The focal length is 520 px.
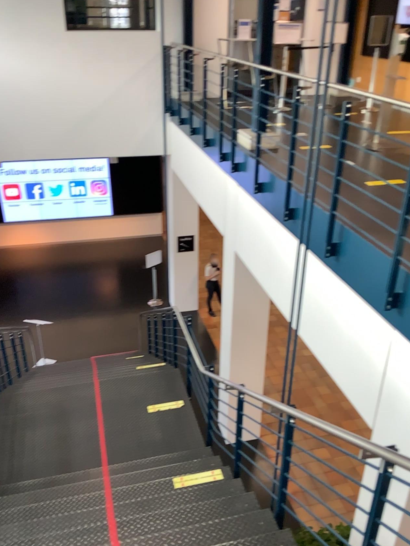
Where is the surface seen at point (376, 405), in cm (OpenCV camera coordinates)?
(124, 96, 372)

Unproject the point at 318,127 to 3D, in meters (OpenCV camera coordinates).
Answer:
(0.88, -1.13, 4.02)

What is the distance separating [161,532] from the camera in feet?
10.5

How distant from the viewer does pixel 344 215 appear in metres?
3.86

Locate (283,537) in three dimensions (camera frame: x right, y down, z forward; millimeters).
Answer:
(448, 1506, 2905)

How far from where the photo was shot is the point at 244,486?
3.85 metres

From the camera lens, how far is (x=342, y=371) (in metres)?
4.30

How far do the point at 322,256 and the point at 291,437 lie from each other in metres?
1.70

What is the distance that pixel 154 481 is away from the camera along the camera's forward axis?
408 cm

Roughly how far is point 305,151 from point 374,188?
3.62 feet

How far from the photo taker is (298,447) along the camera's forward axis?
290cm

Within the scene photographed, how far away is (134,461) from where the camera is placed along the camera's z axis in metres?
4.58

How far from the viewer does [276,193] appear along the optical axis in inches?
196

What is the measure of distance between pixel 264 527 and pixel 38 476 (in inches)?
92.5

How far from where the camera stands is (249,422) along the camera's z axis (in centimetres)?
379
